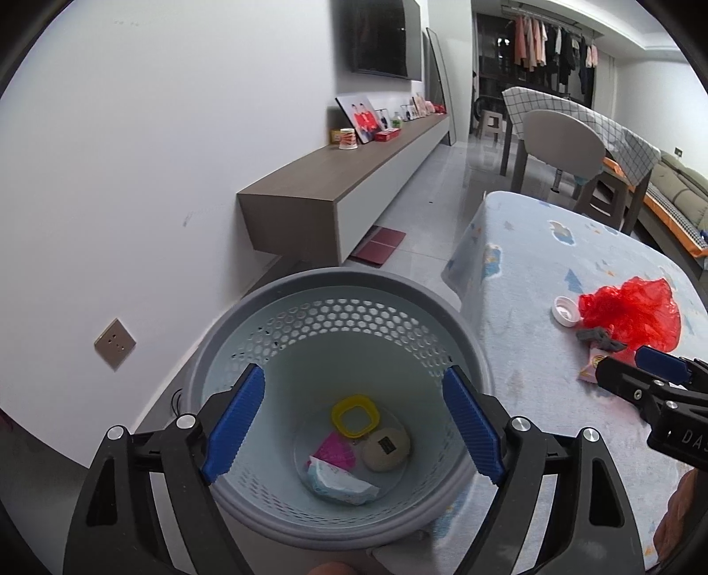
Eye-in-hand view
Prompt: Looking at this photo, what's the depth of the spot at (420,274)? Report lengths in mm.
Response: Approximately 988mm.

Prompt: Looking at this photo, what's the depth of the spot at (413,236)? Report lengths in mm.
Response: Approximately 1169mm.

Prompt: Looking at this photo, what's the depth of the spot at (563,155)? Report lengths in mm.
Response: Approximately 696mm.

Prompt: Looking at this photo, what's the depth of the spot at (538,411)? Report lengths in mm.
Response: Approximately 181mm.

